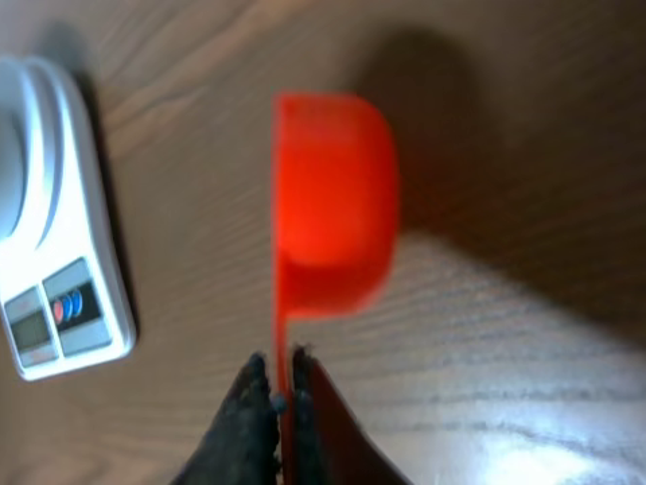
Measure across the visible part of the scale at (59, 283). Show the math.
Real span ≈ 20.2 cm
Opposite edges: (8, 58), (76, 368)
Apparent span = √((76 − 8)² + (368 − 58)²) = 317 px
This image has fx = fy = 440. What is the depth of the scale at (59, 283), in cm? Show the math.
Depth = focal length × real span / apparent span = 440 × 20.2 / 317 = 28.0 cm
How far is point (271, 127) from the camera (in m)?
0.190
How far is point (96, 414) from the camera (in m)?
0.291
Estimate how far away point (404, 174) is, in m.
0.153
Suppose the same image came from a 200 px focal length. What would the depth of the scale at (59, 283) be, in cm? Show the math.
Depth = focal length × real span / apparent span = 200 × 20.2 / 317 = 12.7 cm
